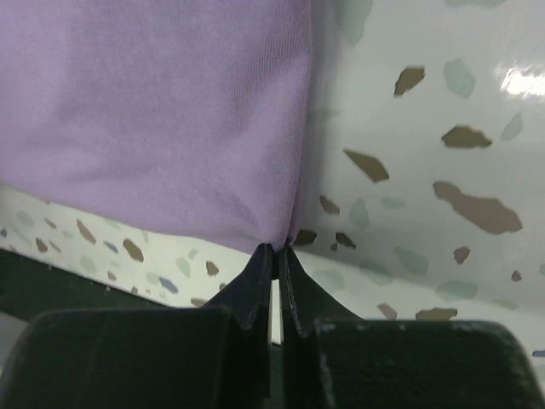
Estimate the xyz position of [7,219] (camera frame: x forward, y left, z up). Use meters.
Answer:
(0.264, 0.217, -0.008)

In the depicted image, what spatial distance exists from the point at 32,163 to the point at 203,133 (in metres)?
0.114

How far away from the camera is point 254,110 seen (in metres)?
0.113

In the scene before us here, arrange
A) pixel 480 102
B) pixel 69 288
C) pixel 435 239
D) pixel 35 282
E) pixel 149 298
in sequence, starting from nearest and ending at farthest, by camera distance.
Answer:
pixel 480 102
pixel 435 239
pixel 149 298
pixel 69 288
pixel 35 282

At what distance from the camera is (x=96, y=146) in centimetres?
14.8

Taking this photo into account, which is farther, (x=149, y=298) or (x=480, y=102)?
(x=149, y=298)

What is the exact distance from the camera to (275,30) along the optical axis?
0.097 meters

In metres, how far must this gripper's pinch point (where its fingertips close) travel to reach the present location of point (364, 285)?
0.044

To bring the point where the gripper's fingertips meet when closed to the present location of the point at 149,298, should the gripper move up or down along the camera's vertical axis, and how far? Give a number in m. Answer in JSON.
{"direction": "down", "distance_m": 0.047}

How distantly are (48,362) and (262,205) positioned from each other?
3.96 inches

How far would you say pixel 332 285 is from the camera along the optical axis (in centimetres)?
16.1

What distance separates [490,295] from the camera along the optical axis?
12.9 cm

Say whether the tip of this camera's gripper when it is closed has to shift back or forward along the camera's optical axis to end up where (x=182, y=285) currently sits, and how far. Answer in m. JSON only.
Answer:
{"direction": "forward", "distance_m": 0.066}

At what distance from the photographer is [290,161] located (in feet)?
0.386

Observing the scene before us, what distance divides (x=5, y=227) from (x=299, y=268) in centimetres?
28.6

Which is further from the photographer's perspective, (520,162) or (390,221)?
(390,221)

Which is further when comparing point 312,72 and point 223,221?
point 223,221

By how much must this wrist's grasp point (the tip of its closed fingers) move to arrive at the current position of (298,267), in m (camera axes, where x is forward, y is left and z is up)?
(-0.039, -0.008, -0.001)

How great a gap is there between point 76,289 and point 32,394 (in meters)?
0.300

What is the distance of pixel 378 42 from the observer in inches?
3.74

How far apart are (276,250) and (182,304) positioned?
0.416 feet

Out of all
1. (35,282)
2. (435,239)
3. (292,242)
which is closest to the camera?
(435,239)

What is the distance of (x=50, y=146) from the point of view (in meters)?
0.161

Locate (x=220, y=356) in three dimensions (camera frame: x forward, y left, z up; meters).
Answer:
(0.034, 0.006, -0.015)

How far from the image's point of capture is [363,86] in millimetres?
104

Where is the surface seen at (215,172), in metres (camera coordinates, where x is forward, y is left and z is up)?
(0.134, 0.026, 0.015)
